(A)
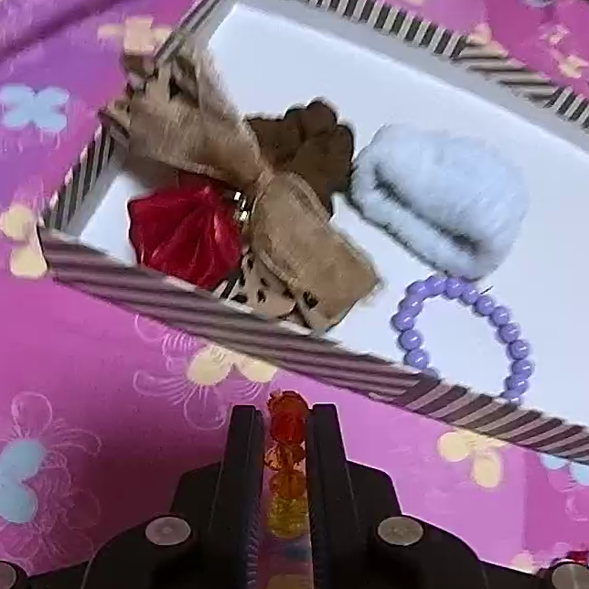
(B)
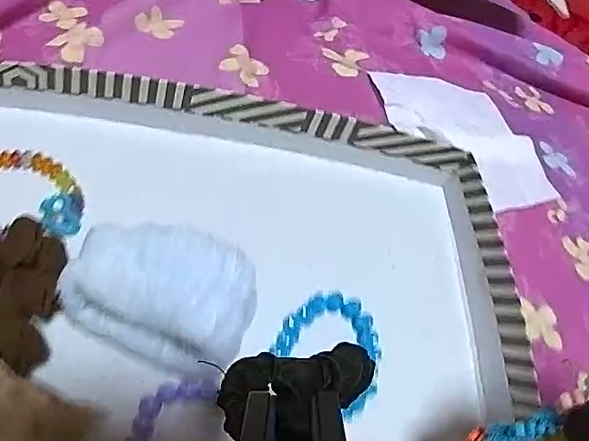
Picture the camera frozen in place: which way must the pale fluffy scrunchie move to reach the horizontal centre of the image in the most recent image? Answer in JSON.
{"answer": "right"}
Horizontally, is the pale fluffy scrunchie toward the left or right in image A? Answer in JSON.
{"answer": "right"}
